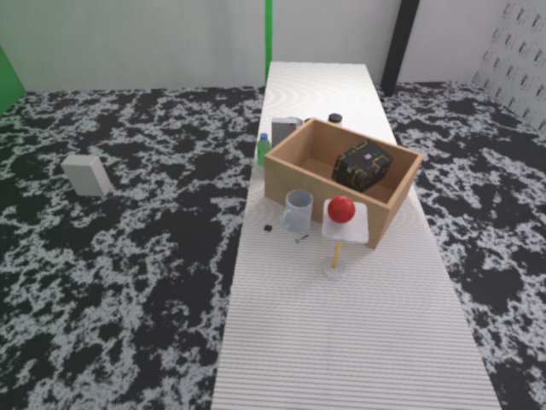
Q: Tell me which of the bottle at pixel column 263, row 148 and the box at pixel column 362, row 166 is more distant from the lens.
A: The bottle.
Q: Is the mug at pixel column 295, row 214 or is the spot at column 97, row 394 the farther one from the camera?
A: The spot at column 97, row 394.
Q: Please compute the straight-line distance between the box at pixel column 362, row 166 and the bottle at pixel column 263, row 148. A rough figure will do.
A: About 0.39 m.
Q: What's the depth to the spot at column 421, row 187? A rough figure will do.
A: About 2.39 m.
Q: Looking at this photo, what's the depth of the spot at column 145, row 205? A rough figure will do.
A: About 2.22 m.
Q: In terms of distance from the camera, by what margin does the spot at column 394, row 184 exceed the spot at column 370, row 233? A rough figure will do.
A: About 0.20 m.
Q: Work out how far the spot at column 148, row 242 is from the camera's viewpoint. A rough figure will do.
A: About 1.99 m.
